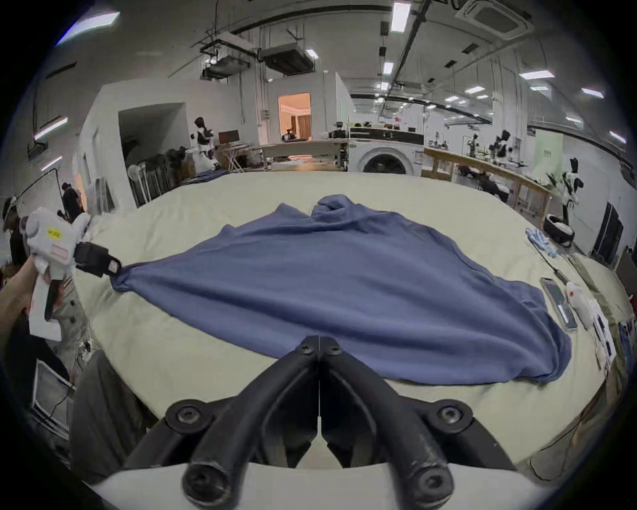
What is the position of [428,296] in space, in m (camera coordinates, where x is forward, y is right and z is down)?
(0.216, 0.143, 0.054)

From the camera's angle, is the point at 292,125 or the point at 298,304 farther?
the point at 292,125

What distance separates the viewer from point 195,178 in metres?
0.99

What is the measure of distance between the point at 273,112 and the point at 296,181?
20.789 feet

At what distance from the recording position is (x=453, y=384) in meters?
0.13

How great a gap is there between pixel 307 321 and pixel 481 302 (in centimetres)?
24.0

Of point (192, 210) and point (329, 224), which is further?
point (192, 210)

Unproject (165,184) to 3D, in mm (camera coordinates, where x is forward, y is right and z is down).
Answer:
(3614, -3953, -1821)

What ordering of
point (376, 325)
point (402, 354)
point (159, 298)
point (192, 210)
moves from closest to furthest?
point (402, 354), point (376, 325), point (159, 298), point (192, 210)

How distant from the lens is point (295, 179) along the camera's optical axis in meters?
0.84

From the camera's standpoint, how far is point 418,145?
1126 millimetres

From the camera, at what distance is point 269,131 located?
546.8 centimetres

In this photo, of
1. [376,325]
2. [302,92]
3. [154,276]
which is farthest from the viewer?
[302,92]

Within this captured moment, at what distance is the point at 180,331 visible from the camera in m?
0.18

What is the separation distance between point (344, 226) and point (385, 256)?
10.9cm

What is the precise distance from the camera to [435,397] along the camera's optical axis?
0.12 m

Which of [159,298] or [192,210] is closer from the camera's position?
[159,298]

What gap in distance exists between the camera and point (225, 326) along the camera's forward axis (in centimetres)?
18.7

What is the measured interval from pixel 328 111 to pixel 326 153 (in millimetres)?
4938

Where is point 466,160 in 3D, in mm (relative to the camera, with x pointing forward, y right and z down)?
(1049, 1155, -734)

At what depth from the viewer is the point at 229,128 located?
14.938ft

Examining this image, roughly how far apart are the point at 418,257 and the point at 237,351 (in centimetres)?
29.5

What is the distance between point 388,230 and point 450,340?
0.24 meters
